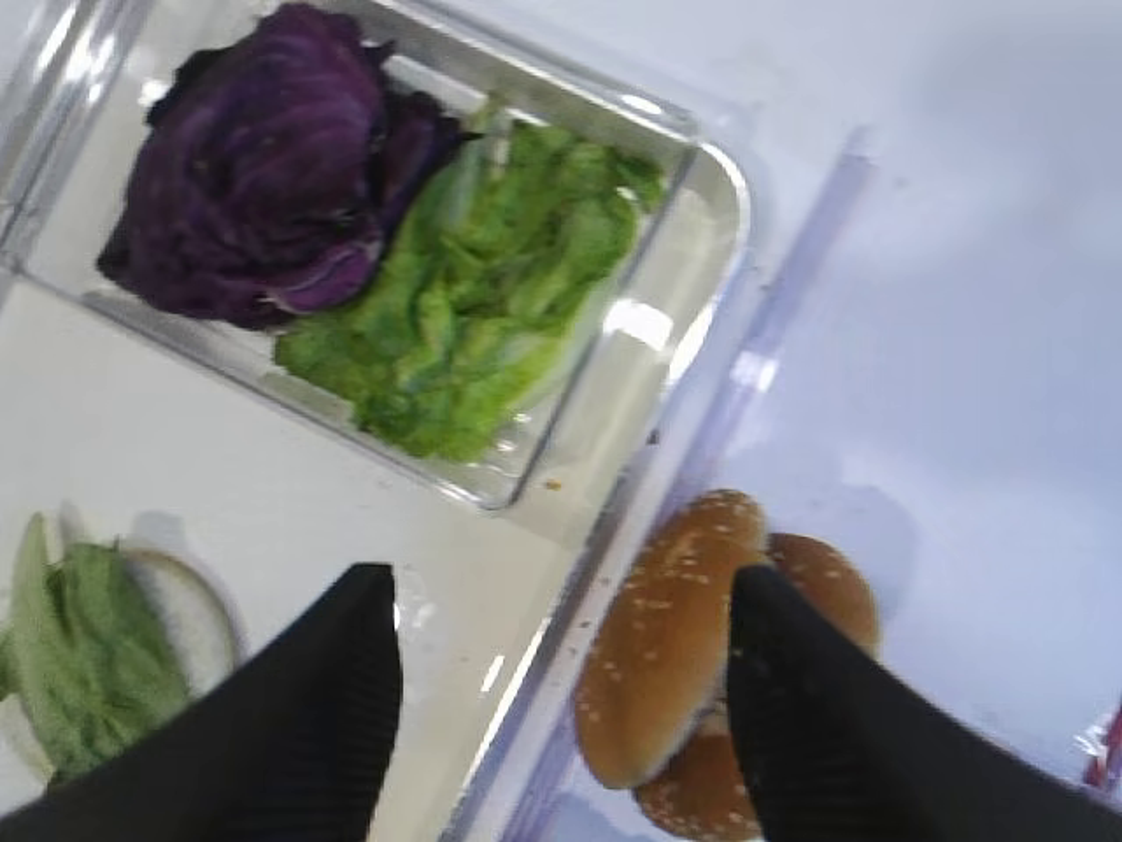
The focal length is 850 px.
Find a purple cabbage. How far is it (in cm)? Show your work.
Location: (283, 165)
Edge pixels: (181, 313), (362, 44)
Apparent size = sqrt((362 - 181)^2 + (313 - 44)^2) = 324 px
Real size: about 11.0 cm
Depth = focal length * real size / apparent size = 850 * 11.0 / 324 = 28.9 cm
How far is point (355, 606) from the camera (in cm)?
10.1
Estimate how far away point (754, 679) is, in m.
0.105
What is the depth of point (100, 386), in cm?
32.7
